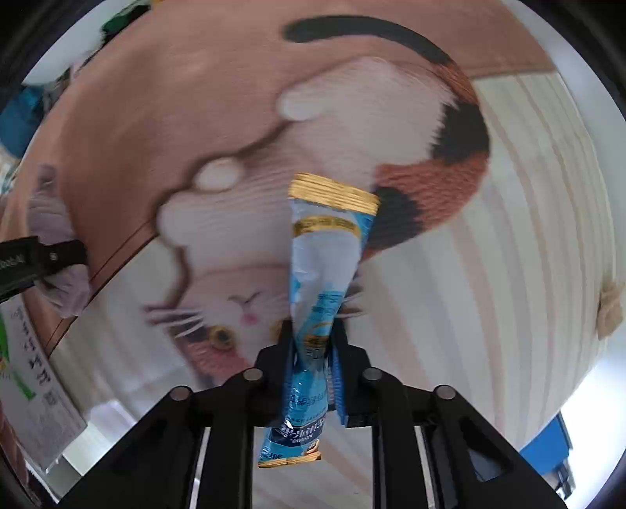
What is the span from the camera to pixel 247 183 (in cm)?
14.1

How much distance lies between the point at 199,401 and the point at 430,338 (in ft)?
0.508

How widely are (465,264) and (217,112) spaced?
0.205m

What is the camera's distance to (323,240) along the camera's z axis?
0.092 m

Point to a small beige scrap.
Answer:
(608, 309)

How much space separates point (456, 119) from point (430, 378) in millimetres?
204

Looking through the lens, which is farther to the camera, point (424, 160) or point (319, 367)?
point (424, 160)

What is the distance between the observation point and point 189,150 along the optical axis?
0.448ft

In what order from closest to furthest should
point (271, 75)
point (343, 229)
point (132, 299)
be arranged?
point (343, 229), point (271, 75), point (132, 299)

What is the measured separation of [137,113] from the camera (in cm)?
12.9

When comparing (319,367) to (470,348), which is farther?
(470,348)

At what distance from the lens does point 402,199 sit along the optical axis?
143 mm

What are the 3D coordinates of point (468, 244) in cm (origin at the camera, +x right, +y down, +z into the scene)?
(11.4, -1.5, 14.7)

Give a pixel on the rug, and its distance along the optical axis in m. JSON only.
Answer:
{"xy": [352, 129], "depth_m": 0.136}

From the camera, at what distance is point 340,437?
166 millimetres

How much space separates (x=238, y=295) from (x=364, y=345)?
0.091 meters

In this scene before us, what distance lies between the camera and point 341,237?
92mm

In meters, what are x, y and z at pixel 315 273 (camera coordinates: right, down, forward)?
(0.002, 0.003, 0.095)

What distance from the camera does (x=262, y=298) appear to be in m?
0.150
